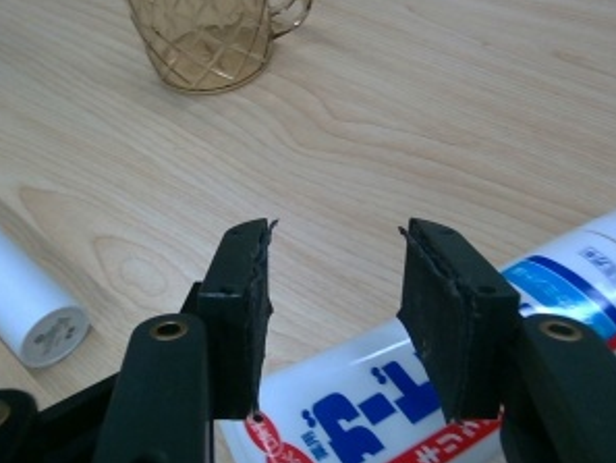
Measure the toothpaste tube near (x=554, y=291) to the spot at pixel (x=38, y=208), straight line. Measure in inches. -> 8.4 inches.
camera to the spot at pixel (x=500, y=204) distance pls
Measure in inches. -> 7.5 inches.
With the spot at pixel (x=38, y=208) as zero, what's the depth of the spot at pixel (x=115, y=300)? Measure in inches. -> -1.2 inches.
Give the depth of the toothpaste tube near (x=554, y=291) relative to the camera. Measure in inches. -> 5.0 inches.
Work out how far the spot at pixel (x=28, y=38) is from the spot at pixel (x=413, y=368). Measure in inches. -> 12.6 inches.
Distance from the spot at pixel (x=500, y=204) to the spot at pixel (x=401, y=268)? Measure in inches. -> 2.1 inches.
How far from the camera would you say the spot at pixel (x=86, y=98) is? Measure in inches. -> 9.9 inches.
